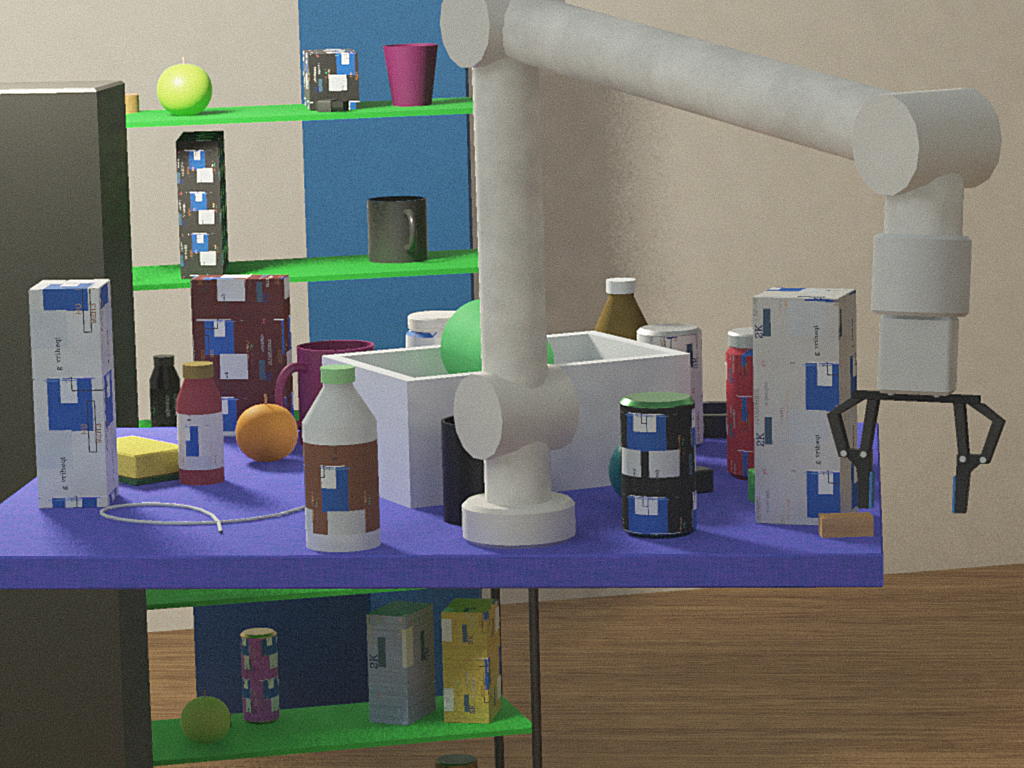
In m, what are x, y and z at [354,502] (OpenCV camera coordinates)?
(-0.137, 0.103, 2.929)

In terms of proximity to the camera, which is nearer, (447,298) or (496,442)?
(496,442)

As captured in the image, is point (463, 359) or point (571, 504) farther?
point (463, 359)

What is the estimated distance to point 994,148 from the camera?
2511 millimetres

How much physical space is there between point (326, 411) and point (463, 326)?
361mm

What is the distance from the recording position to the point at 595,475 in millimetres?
3211

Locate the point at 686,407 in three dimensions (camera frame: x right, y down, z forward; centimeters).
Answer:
(15.3, 2.1, 294.6)

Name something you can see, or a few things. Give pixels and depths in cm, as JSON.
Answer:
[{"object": "box", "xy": [243, 338], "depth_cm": 354.0}]

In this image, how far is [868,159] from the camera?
98.99 inches

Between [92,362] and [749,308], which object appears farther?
[749,308]

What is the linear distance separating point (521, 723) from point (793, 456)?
1950 millimetres

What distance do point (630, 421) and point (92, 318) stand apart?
1.776ft

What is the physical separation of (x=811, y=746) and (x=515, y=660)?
83.3 centimetres

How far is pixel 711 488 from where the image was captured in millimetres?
3170

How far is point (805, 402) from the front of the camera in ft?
9.787

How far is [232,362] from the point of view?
354.6 centimetres

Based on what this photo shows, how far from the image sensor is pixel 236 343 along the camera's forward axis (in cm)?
354.2

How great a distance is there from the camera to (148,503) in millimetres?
3169
